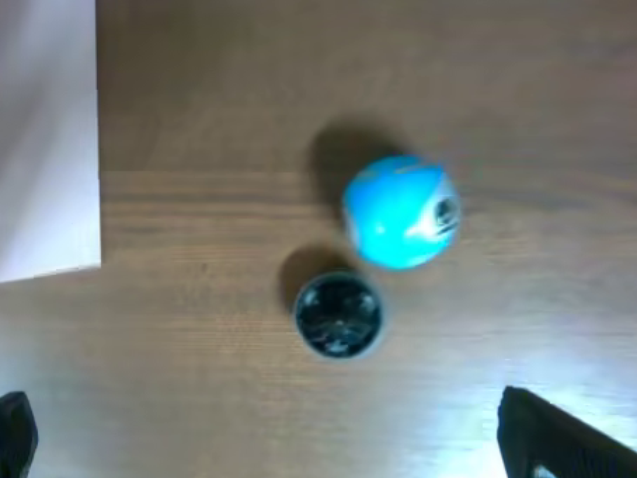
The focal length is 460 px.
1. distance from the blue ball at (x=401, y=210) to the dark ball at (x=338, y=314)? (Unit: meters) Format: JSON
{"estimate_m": 0.071}
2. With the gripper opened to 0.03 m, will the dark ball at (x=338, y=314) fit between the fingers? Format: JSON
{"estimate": false}
